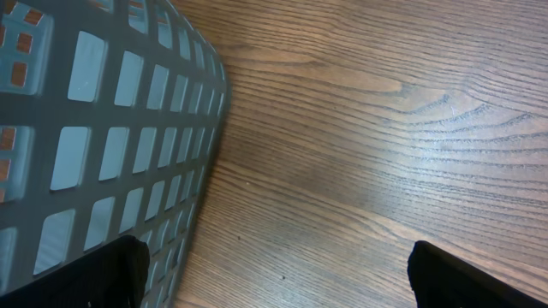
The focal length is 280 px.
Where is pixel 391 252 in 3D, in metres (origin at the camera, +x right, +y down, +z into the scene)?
(0.110, 0.092, 0.259)

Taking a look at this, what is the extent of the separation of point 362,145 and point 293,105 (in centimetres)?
7.7

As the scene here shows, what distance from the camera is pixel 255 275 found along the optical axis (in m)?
0.295

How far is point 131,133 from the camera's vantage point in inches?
5.44

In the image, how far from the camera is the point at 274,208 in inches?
11.24

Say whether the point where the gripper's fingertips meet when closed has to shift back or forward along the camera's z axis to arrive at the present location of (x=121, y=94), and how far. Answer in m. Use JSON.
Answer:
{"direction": "forward", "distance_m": 0.028}

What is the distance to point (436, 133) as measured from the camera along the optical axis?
0.244 meters

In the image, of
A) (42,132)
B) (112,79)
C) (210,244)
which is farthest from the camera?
(210,244)

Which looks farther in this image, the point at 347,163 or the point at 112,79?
the point at 347,163

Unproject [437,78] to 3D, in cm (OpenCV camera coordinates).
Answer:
(14.2, -6.7, 24.1)

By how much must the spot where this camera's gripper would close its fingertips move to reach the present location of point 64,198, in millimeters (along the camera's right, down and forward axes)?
(-83, -16, 15)

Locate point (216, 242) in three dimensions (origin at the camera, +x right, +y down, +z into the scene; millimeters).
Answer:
(-64, 97, 305)

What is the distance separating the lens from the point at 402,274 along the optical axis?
0.258 metres

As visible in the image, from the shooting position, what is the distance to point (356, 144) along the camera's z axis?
0.857 feet

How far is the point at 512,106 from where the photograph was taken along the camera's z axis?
0.228m

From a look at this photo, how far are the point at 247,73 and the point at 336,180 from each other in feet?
0.460

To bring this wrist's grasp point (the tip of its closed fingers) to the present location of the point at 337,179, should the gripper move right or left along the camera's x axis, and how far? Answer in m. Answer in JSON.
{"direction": "right", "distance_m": 0.062}

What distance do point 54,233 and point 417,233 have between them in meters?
0.264

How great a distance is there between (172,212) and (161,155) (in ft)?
0.203

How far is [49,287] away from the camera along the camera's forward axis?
0.197ft

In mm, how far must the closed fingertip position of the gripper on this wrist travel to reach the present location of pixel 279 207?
190

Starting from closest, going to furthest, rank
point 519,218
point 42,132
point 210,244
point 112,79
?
point 42,132
point 112,79
point 519,218
point 210,244

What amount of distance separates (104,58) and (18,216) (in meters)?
0.065

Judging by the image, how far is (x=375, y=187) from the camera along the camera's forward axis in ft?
0.851

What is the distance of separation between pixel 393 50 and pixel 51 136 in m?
0.255

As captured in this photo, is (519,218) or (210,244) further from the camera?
(210,244)

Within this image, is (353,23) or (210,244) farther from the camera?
(210,244)
